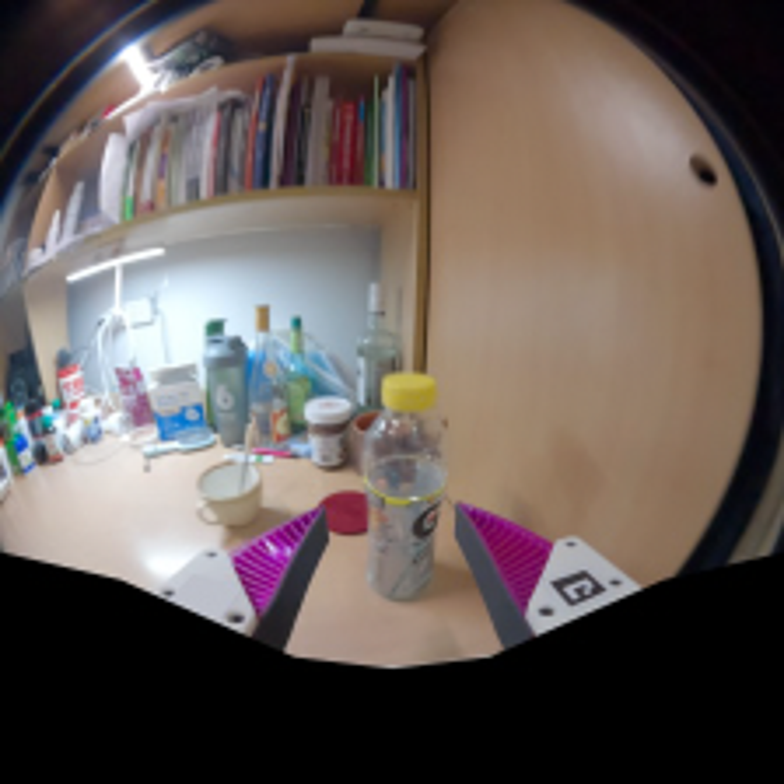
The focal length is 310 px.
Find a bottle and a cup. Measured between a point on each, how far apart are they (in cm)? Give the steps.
Bottle: at (404, 446), depth ≈ 21.9 cm
Cup: at (222, 502), depth ≈ 31.4 cm
Difference across the image ≈ 23.9 cm
Depth difference = 31.4 − 21.9 = 9.5 cm
Distance = √(difference across the image² + depth difference²) = √(23.9² + 9.5²) = 25.7 cm
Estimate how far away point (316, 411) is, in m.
0.505
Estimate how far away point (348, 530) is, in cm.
37.9
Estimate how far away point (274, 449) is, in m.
0.562
